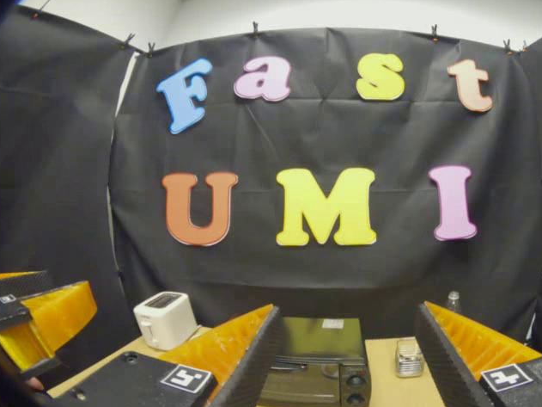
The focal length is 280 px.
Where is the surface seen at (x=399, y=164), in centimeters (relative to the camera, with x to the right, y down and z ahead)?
(47.2, -16.6, 93.6)

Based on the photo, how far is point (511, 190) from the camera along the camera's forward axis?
80.2 cm

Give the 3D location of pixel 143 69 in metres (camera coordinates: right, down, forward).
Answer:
(-0.645, -0.670, 1.033)

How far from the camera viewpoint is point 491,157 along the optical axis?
831mm

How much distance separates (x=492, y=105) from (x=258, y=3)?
4.412ft

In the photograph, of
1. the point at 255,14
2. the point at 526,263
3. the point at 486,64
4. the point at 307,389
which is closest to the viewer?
the point at 307,389

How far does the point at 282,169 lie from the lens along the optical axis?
1024 millimetres

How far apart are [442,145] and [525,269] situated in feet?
2.31

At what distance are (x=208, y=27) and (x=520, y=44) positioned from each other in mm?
1747

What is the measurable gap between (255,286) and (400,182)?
27.49 inches

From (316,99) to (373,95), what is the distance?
0.23 meters

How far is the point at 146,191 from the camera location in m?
1.03

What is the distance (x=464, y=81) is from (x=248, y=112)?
0.97m

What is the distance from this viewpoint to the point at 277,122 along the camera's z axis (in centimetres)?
103.4

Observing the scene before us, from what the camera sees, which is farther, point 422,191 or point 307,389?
point 422,191

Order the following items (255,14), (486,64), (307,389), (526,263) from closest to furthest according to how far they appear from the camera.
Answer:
(307,389)
(526,263)
(486,64)
(255,14)

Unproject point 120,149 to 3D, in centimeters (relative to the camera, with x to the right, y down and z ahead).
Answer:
(-64.3, -24.0, 100.3)

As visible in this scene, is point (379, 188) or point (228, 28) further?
point (228, 28)

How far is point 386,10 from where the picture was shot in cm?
103.9

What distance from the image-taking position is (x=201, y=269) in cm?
103.6

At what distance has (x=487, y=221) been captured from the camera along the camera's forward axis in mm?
822

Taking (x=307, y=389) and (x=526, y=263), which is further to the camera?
(x=526, y=263)

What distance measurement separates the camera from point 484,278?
794mm
